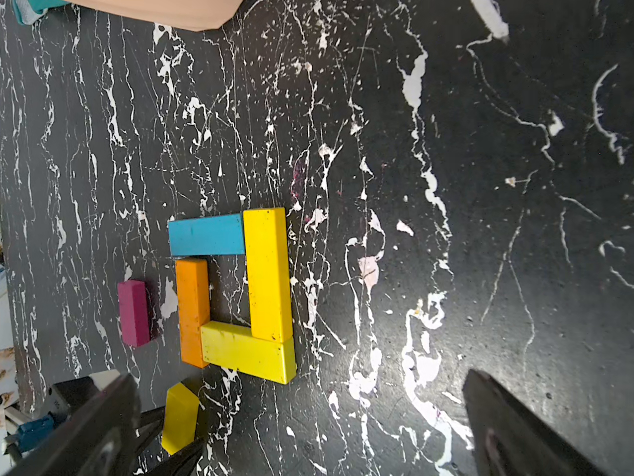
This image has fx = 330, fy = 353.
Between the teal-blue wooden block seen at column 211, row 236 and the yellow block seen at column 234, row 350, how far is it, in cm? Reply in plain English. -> The yellow block seen at column 234, row 350 and the teal-blue wooden block seen at column 211, row 236 sit about 8.7 cm from each other.
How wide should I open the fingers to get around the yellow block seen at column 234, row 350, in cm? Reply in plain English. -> The width across the yellow block seen at column 234, row 350 works out to 3.1 cm.
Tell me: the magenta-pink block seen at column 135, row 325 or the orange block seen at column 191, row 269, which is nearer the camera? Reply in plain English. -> Looking at the magenta-pink block seen at column 135, row 325 and the orange block seen at column 191, row 269, what sits nearer the lens is the orange block.
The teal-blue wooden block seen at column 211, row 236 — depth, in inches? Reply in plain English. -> From where the picture was taken, the teal-blue wooden block seen at column 211, row 236 is about 10.8 in away.
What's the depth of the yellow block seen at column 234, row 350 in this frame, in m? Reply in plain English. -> In camera coordinates, the yellow block seen at column 234, row 350 has a depth of 0.266 m.
